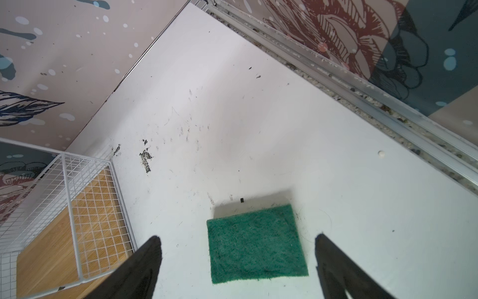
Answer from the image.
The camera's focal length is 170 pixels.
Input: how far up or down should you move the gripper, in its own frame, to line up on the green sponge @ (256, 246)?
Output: Down by 10.0 cm
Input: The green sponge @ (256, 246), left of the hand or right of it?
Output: Right
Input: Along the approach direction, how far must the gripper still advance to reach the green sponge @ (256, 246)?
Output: ~6.6 cm
